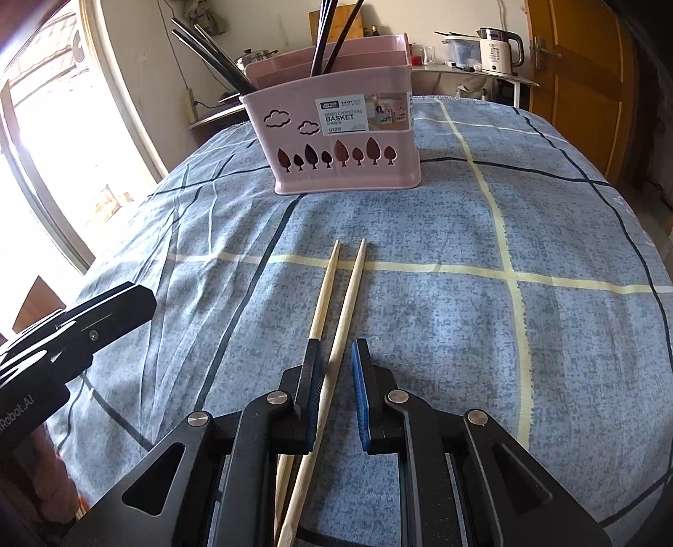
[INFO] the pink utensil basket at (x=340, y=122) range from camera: 7.1 inches.
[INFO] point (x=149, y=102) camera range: 33.2 inches.
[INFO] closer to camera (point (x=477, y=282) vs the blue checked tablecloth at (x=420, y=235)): Point (x=477, y=282).
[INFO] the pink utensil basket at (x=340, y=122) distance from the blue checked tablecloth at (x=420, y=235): 4.4 inches.
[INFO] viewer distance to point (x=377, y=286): 5.9 inches.
